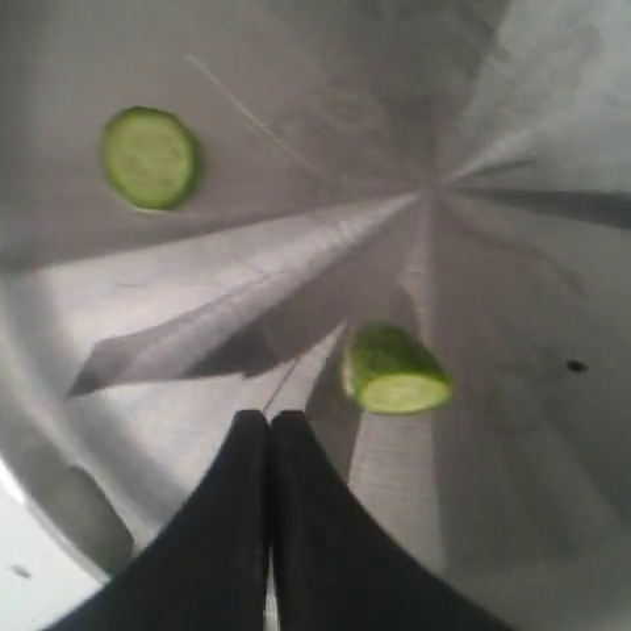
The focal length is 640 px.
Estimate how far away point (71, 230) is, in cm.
16.8
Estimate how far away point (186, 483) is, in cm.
17.3
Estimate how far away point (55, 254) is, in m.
0.168
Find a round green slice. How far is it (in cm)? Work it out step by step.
Position in the image: (150, 151)
Edge pixels: (150, 109), (150, 208)
Span in pixels = 208 − 109 = 99 px
Actual span ≈ 2.4 cm
Depth = focal length × actual span ÷ span in pixels = 640 × 2.4 ÷ 99 = 15.5 cm
